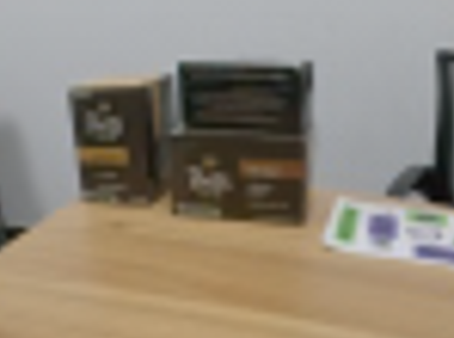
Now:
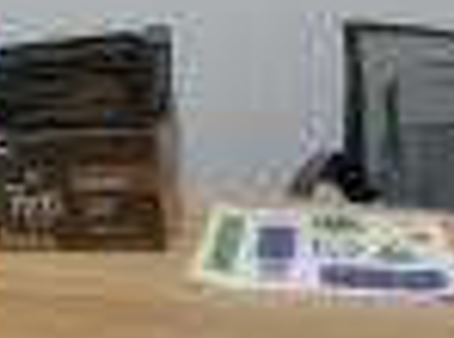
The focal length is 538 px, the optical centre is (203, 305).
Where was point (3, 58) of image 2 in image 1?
[191, 71]
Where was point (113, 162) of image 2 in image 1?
[272, 157]
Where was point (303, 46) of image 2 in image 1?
[400, 67]
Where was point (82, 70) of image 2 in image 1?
[253, 89]
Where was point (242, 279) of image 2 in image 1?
[359, 247]
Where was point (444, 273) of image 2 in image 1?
out of view
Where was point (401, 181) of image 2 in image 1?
out of view
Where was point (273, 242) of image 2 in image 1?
[380, 226]
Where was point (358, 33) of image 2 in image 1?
[450, 62]
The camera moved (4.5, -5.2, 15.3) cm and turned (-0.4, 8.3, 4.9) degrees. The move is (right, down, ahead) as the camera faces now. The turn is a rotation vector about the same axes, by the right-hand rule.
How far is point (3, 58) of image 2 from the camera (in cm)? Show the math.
Same point in image 1: (191, 71)
Lens distortion: too large to triangulate
Estimated depth ≈ 35.6 cm
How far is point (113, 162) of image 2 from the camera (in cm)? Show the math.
Same point in image 1: (272, 157)
Lens distortion: too large to triangulate
Estimated depth ≈ 37.9 cm
